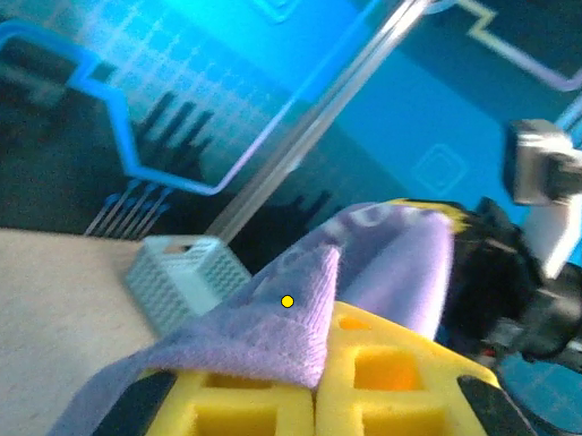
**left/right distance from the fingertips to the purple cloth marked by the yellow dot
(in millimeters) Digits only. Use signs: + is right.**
-4

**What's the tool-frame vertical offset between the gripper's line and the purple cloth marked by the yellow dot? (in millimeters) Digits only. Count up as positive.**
22

